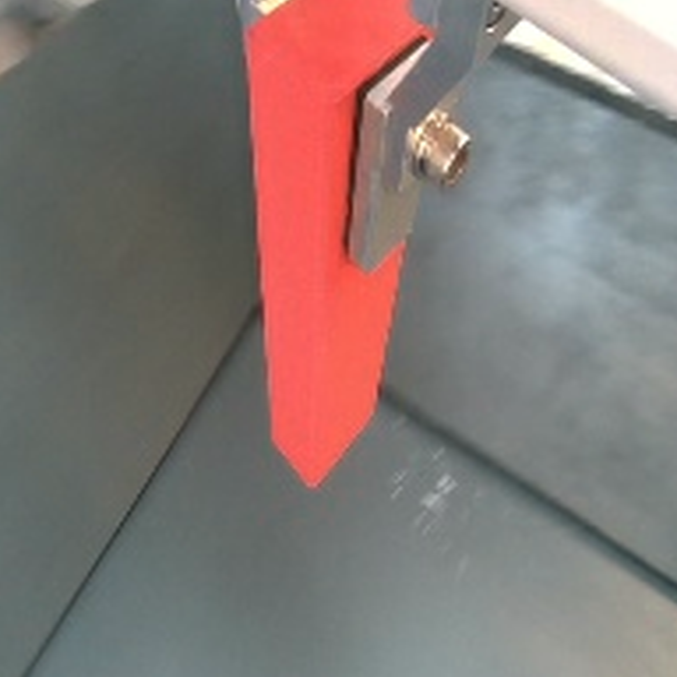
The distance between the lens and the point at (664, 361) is 38 centimetres.
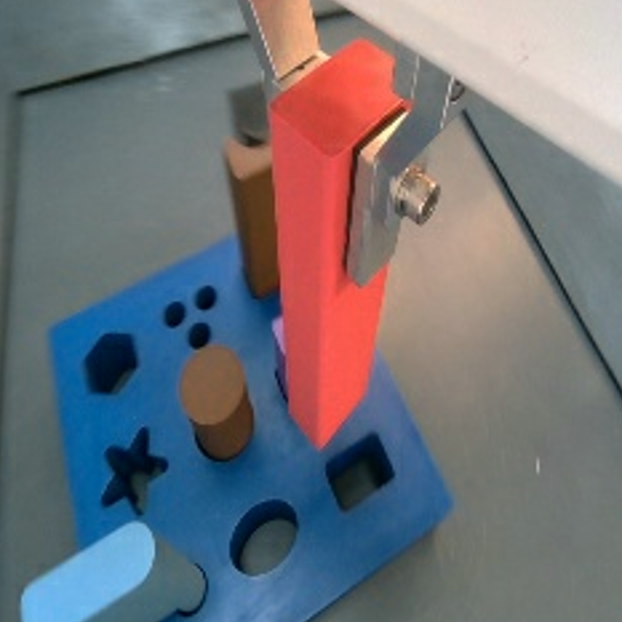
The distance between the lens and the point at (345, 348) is 19 centimetres.
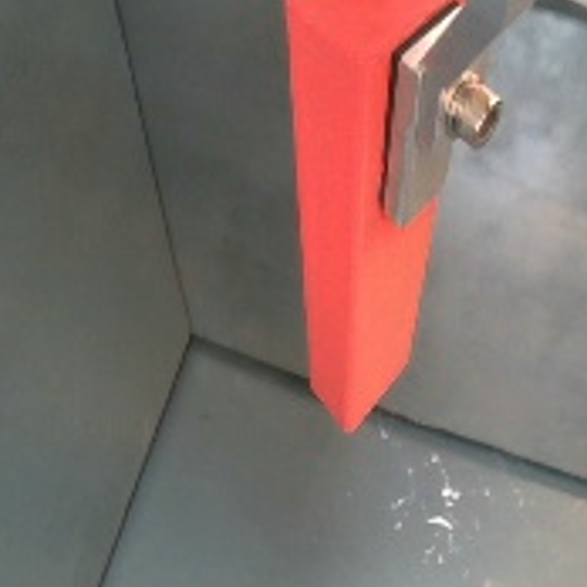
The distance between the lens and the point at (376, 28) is 12 centimetres.
